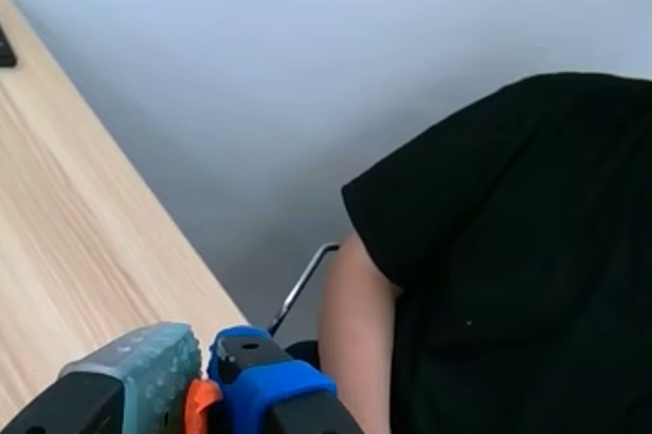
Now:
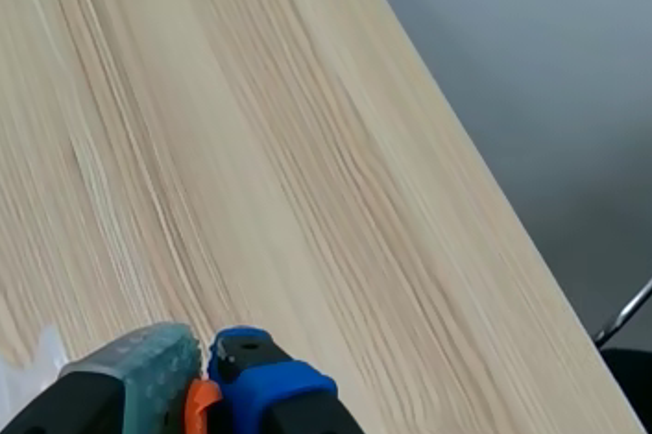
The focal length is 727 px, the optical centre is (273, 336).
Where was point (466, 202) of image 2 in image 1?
[140, 219]
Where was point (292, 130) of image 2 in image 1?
[11, 177]
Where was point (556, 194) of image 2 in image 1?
[241, 231]
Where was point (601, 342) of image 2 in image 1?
[275, 327]
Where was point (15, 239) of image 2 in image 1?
out of view
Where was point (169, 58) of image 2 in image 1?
out of view
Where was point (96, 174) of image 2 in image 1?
out of view
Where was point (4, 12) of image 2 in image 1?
out of view
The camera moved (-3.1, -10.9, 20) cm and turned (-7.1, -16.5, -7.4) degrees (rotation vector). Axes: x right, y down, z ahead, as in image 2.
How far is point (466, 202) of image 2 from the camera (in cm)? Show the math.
In image 1: (140, 219)
Lens distortion: small
Without the rotation = (140, 219) rotated by (7.1, 16.5, 7.4) degrees = (373, 122)
Disparity in x = 373 - 466 = -93 px
Pixels from centre = 373 - 273 = 100 px
Depth = (focal length * move right - pixels from centre * move ahead) / disparity = (727 * (-3.1) - 100 * 20) / (-93) = (-2253.7 - 2000) / (-93) = -4253.7 / (-93) = 45.7 cm
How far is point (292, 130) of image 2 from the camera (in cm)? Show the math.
In image 1: (11, 177)
Lens distortion: small
Without the rotation = (11, 177) rotated by (7.1, 16.5, 7.4) degrees = (253, 72)
Disparity in y = 72 - 130 = -58 px
Pixels from centre = 72 - 336 = -264 px
Depth = (focal length * move down - pixels from centre * move ahead) / disparity = (727 * (-10.9) - (-264) * 20) / (-58) = (-7924.3 - (-5280)) / (-58) = -2644.3 / (-58) = 45.6 cm
